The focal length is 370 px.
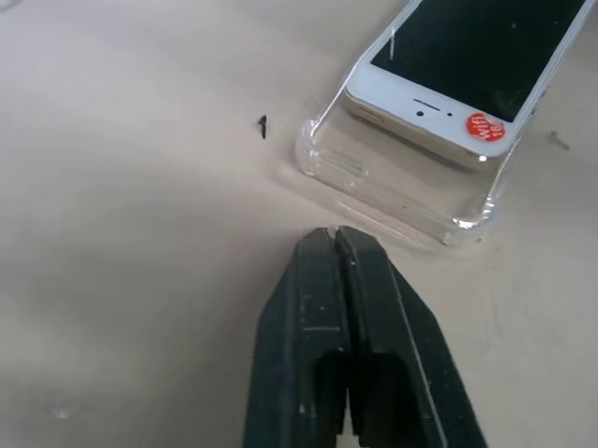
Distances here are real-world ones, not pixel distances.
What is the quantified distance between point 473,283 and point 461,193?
27 mm

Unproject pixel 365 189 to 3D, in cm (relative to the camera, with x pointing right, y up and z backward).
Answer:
(2.0, 1.1, -11.0)

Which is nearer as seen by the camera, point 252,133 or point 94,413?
point 94,413

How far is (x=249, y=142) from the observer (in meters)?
0.12

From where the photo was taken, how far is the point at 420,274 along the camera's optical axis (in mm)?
102

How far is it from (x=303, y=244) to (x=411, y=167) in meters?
0.05

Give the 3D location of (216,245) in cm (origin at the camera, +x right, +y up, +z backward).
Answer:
(-2.3, -0.6, -10.4)

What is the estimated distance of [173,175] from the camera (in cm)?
11.4

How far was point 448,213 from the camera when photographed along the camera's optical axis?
0.11 m

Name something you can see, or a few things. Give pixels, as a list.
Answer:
- thin clear plastic phone case (396, 192)

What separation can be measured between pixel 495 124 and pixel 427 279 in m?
0.05

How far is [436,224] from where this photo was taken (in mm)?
105

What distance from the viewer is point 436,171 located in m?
0.11

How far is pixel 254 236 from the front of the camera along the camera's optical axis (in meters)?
0.11

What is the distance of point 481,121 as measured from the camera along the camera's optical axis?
109 mm

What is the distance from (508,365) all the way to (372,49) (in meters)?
0.10
